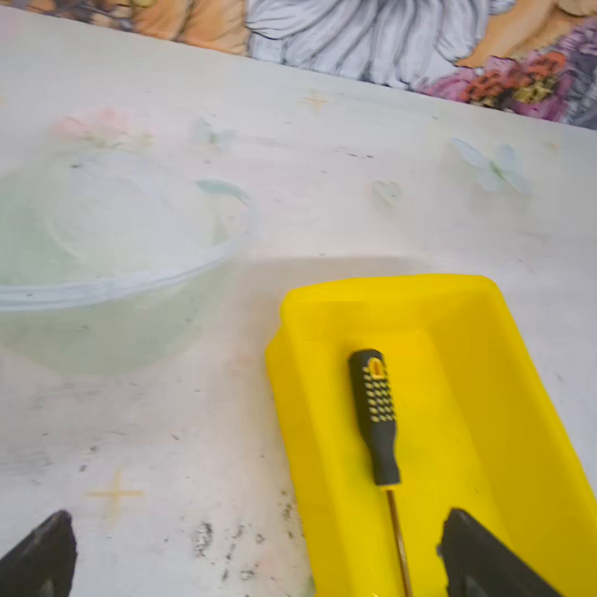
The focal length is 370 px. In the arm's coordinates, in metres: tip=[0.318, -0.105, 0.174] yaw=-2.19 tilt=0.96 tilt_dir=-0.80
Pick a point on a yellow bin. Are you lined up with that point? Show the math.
Yellow bin: at (487, 457)
Spot straight below the gripper: (193, 534)
Error right in the picture ~ 0.225 m
Error up in the picture ~ 0.050 m
Picture right, in the arm's axes = (cos(yaw), sin(yaw)) = (cos(-2.19), sin(-2.19)) = (-0.580, -0.814)
Picture up, in the arm's axes = (-sin(yaw), cos(yaw)) = (0.814, -0.580)
Move = error right * picture right + error up * picture up = 0.225 * (-0.580, -0.814) + 0.050 * (0.814, -0.580) = (-0.090, -0.212) m
Goal = tip + move = (0.318, -0.105) + (-0.090, -0.212) = (0.228, -0.317) m
Distance to move = sqrt((-0.090)**2 + (-0.212)**2) = 0.230 m
Lined up (within 0.02 m)? 0.230 >= 0.02, so no
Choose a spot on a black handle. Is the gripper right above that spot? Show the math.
Black handle: at (376, 415)
Spot straight below the gripper: (193, 534)
Error right in the picture ~ 0.122 m
Error up in the picture ~ 0.071 m
Picture right, in the arm's axes = (cos(yaw), sin(yaw)) = (cos(-2.19), sin(-2.19)) = (-0.580, -0.814)
Picture up, in the arm's axes = (-sin(yaw), cos(yaw)) = (0.814, -0.580)
Move = error right * picture right + error up * picture up = 0.122 * (-0.580, -0.814) + 0.071 * (0.814, -0.580) = (-0.013, -0.140) m
Goal = tip + move = (0.318, -0.105) + (-0.013, -0.140) = (0.305, -0.245) m
Distance to move = sqrt((-0.013)**2 + (-0.140)**2) = 0.141 m
Lined up (within 0.02 m)? 0.141 >= 0.02, so no
